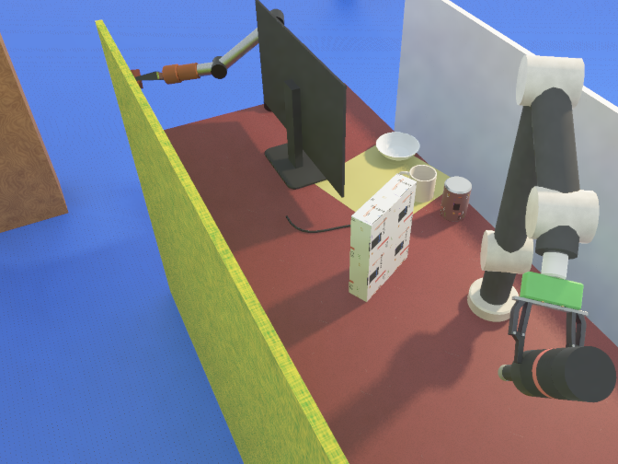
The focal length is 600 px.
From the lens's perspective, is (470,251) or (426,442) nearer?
(426,442)

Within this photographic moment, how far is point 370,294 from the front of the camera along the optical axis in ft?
4.817

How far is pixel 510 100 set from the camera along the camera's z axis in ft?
5.883

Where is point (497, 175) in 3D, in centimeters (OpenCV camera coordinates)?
(62.3, -18.8, 197.1)

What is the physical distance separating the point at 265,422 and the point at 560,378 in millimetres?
609

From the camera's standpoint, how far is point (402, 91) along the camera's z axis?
2359 millimetres

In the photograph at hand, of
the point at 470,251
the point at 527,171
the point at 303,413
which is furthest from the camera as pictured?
the point at 470,251

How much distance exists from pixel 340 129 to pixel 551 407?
2.638 feet

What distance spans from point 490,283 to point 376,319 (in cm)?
28.0

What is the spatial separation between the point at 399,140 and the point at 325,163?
0.369 metres

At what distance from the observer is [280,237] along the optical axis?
1648mm

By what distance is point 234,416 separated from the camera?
176.7 cm

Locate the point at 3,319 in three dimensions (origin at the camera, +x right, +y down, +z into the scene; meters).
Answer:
(-1.202, 0.342, 2.451)

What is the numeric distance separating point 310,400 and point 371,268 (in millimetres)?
600

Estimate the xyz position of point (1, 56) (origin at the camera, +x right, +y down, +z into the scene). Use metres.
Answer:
(-1.158, -0.661, 2.347)

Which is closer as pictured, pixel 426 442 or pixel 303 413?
pixel 303 413

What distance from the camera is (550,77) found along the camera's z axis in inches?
40.88

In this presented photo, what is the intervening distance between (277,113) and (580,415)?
122.7cm

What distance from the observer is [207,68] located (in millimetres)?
1969

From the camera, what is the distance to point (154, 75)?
1962 millimetres

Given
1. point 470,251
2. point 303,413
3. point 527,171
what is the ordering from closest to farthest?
point 303,413 < point 527,171 < point 470,251

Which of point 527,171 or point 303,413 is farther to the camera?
point 527,171

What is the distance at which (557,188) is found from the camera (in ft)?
3.283
